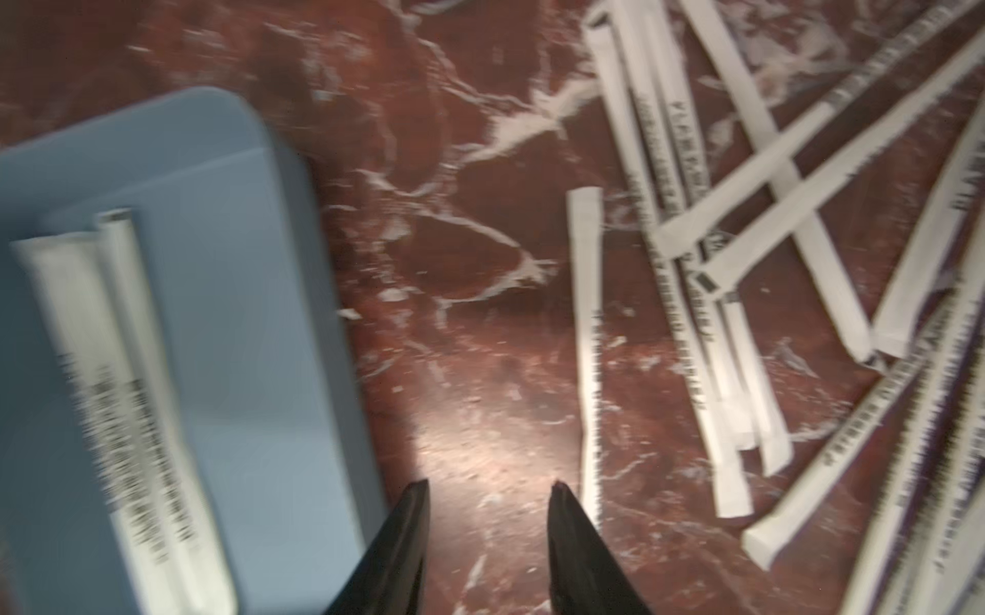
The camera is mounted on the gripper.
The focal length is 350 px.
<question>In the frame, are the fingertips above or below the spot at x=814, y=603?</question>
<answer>above</answer>
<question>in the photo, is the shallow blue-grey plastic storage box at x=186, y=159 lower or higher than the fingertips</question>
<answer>higher</answer>
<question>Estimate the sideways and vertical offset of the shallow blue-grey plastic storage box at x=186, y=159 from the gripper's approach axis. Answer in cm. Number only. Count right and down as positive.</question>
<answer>-15.5, -7.1</answer>
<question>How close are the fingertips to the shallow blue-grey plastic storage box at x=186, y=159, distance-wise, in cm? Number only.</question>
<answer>21.0</answer>
